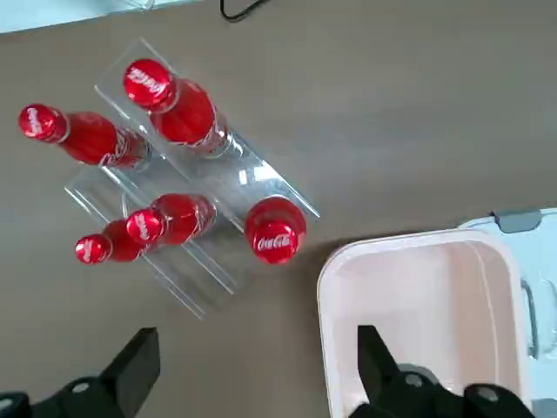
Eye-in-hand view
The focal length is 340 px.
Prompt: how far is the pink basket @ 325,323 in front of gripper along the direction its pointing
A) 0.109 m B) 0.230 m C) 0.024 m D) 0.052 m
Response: B) 0.230 m

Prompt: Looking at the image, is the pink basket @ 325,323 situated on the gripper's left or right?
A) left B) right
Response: B) right

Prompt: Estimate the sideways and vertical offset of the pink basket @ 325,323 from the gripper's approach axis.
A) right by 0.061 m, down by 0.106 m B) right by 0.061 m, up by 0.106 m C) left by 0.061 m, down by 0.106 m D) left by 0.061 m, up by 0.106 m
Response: A) right by 0.061 m, down by 0.106 m

